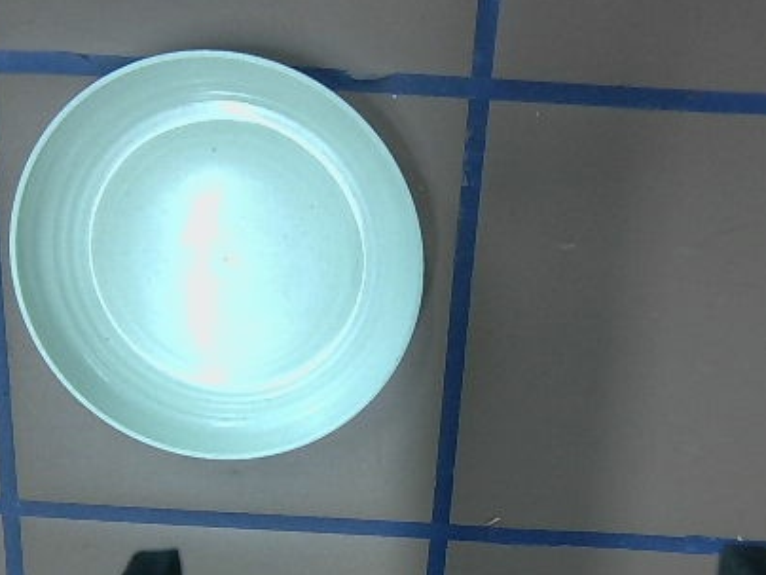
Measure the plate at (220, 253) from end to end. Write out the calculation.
Real size ≈ 19.3 cm
Edges: (10, 255), (421, 255)
Size in pixels = 421 − 10 = 411 px
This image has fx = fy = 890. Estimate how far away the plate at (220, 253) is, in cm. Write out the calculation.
Depth = focal length × real size ÷ size in pixels = 890 × 19.3 ÷ 411 = 41.8 cm
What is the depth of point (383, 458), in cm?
47.6
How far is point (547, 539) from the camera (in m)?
0.491
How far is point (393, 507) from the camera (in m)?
0.485
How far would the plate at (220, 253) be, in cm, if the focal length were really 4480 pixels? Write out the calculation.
Depth = focal length × real size ÷ size in pixels = 4480 × 19.3 ÷ 411 = 210.4 cm
